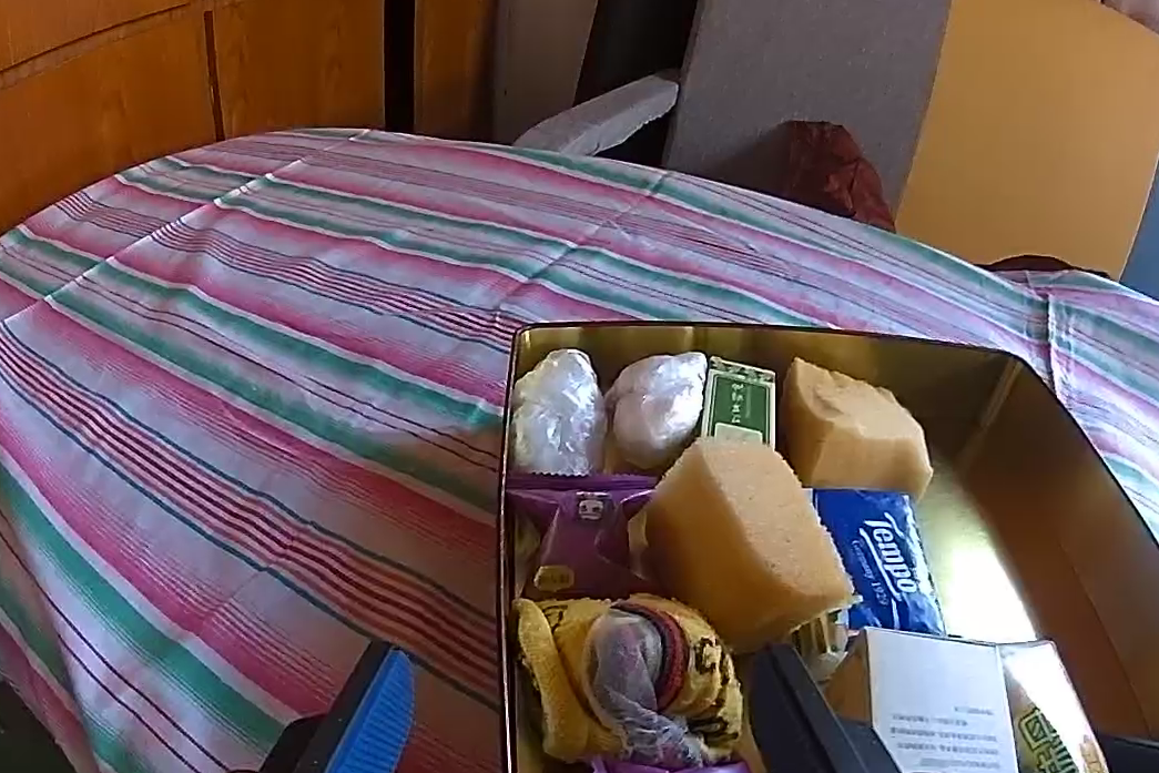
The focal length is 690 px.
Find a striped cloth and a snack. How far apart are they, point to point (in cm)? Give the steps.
Striped cloth: at (220, 386), depth ≈ 31.2 cm
Snack: at (738, 541), depth ≈ 20.5 cm
Gap across the image ≈ 24.1 cm
Depth gap = 31.2 − 20.5 = 10.7 cm
Distance = √(gap across the image² + depth gap²) = √(24.1² + 10.7²) = 26.4 cm
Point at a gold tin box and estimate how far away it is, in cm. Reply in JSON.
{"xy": [1039, 547], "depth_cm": 27.6}
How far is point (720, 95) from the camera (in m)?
0.860
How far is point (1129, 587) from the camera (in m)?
0.233
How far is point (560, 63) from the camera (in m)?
1.144
